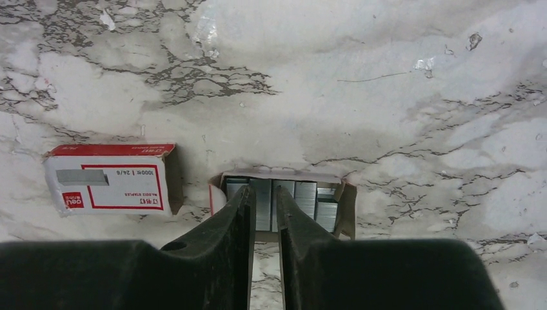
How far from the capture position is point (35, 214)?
17.9 centimetres

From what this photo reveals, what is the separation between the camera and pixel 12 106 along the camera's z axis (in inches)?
6.14

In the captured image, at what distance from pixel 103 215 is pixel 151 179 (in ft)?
0.19

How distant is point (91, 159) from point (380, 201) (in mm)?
167

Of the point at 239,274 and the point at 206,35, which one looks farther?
the point at 206,35

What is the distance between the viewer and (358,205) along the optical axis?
17.2 centimetres

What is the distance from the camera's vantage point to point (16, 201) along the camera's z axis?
6.94 inches

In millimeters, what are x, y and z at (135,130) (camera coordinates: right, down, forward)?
(-79, -15, 159)

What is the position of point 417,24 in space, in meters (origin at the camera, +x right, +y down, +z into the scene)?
(0.070, -0.065, 0.138)

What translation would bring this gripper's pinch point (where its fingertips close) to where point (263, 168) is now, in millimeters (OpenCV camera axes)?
(-2, -12, 16)

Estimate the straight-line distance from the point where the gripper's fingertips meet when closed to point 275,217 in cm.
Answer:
2.8

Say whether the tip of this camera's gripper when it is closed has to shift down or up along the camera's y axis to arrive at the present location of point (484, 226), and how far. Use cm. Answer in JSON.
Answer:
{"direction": "down", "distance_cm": 2.5}

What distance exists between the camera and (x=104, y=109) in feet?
0.51

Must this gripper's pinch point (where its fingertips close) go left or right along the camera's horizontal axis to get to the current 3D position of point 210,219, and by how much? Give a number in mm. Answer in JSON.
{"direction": "left", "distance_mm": 17}

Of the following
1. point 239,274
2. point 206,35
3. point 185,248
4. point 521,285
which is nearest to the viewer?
point 185,248

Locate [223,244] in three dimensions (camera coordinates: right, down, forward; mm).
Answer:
(-14, 23, 74)

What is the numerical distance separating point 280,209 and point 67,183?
12.5 cm

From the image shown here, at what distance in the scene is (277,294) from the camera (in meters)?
0.20

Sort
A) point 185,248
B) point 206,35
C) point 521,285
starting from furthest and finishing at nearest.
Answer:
1. point 521,285
2. point 206,35
3. point 185,248

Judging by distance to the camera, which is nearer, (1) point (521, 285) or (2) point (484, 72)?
(2) point (484, 72)

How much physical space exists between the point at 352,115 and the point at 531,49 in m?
0.09

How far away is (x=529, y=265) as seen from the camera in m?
0.18

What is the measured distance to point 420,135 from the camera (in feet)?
0.51

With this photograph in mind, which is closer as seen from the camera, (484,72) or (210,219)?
(210,219)

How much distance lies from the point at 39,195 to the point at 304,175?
16.7 cm

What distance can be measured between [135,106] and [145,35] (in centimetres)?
3.8

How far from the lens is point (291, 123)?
0.16 metres
